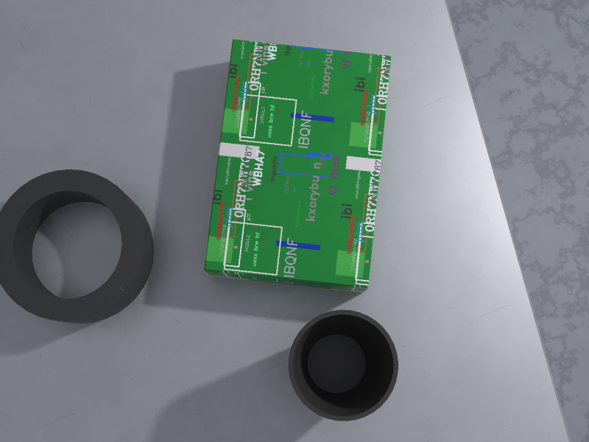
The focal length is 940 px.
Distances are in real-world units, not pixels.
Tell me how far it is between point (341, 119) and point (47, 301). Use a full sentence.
Point (341, 119) and point (47, 301) are 24.1 cm apart.

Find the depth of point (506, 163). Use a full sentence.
From the look of it, point (506, 163) is 156.2 cm from the camera.

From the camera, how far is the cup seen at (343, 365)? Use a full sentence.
The cup seen at (343, 365) is at a depth of 69.1 cm.

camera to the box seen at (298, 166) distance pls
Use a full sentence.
From the look of it, the box seen at (298, 166) is 66.5 cm from the camera.

